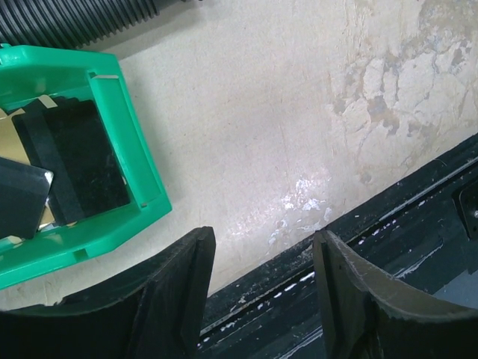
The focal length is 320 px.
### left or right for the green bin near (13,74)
left

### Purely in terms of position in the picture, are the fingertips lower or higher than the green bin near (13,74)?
lower

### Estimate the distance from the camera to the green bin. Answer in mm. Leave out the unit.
176

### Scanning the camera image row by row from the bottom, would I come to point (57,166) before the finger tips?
no

